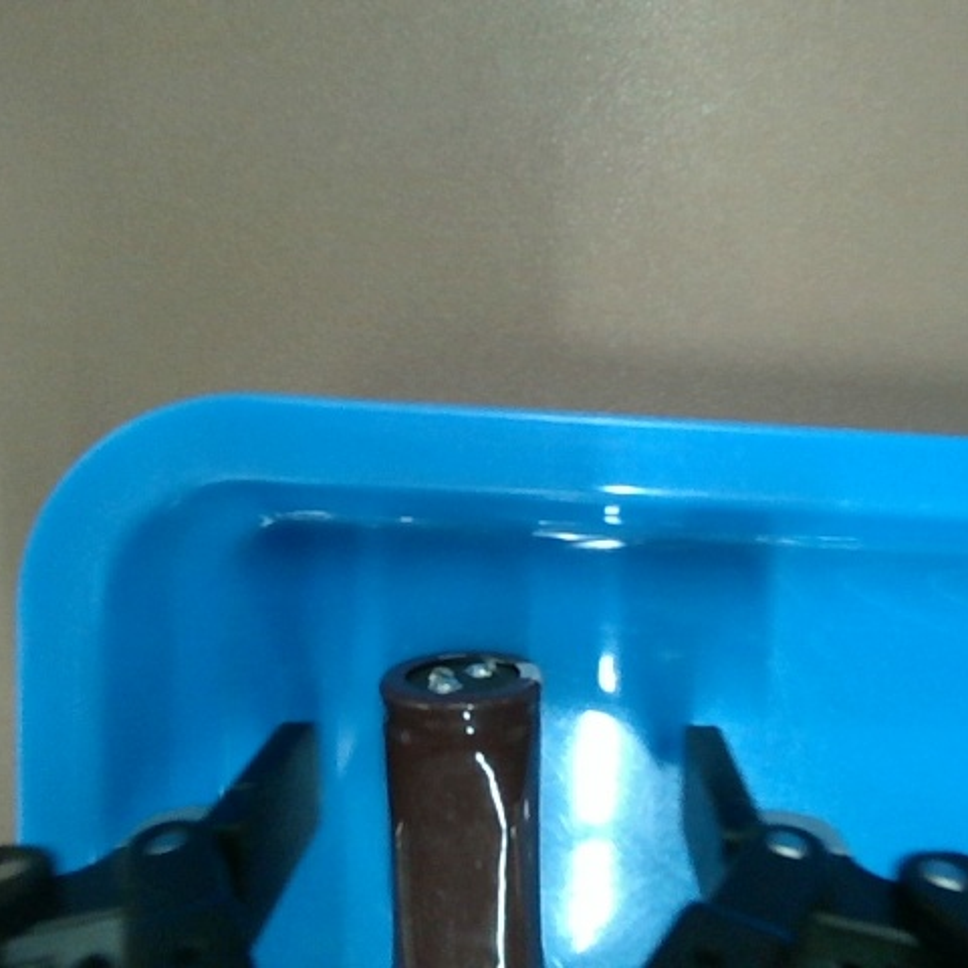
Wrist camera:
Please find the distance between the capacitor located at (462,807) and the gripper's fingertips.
2.9 cm.

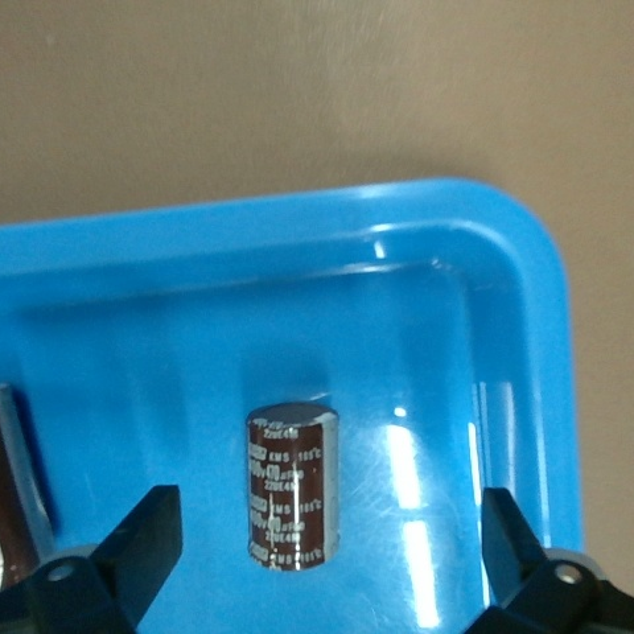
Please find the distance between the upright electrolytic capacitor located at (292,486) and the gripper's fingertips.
2.2 cm.

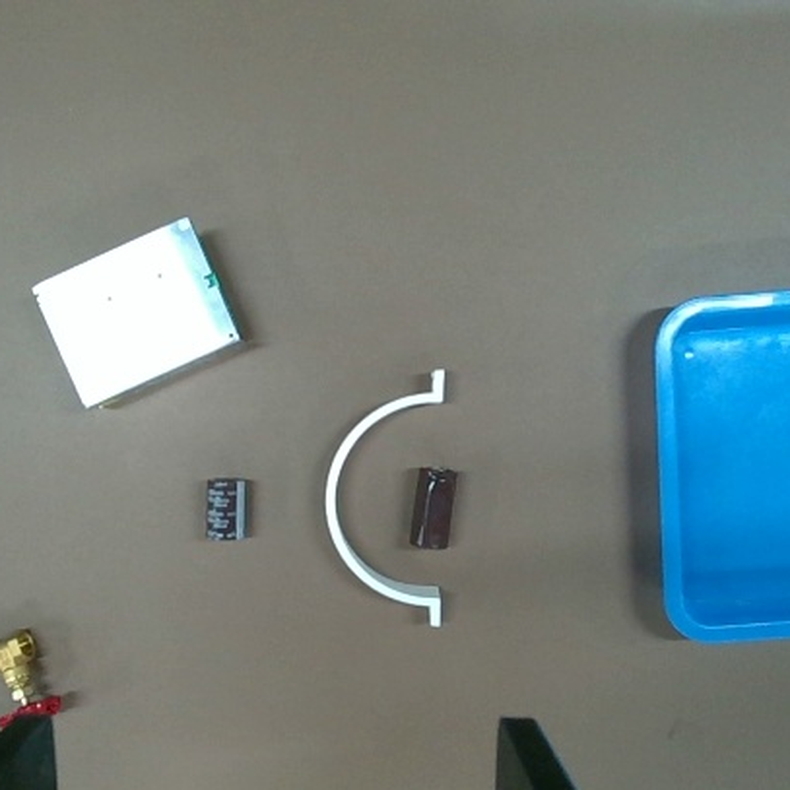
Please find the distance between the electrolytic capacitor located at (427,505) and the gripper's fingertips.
42.8 cm.

